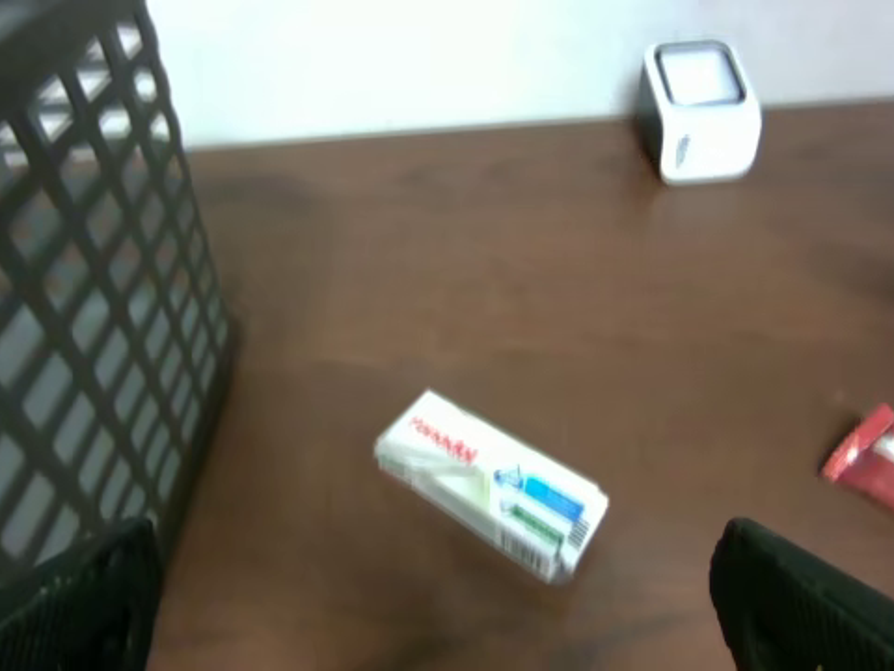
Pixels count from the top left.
What is the maximum extent of the Panadol box seen at (531, 506)? (in centimeters) Number only.
12.8

what is distance of the Panadol box seen at (531, 506) to the camera
(in centimeters) Number only.
31.8

need width of the Panadol box seen at (531, 506)
(in centimeters) Number only.
5.5

